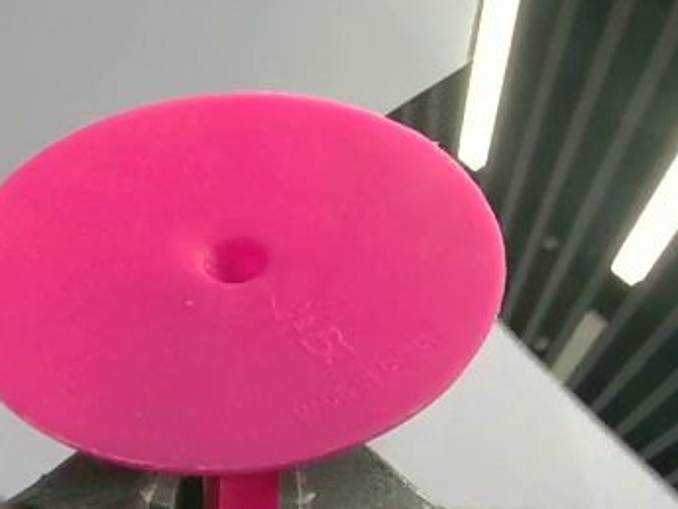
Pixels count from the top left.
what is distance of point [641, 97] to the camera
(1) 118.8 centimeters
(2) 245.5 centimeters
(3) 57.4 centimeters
(2) 245.5 centimeters

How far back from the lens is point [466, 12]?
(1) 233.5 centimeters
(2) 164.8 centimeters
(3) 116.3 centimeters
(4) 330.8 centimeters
(3) 116.3 centimeters

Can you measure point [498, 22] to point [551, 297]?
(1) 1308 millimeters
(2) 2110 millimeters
(1) 1308 millimeters

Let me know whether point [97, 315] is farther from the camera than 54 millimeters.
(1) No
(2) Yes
(2) Yes

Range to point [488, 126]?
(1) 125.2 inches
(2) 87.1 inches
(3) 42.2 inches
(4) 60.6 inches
(1) 125.2 inches

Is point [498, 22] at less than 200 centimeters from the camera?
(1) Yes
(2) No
(2) No

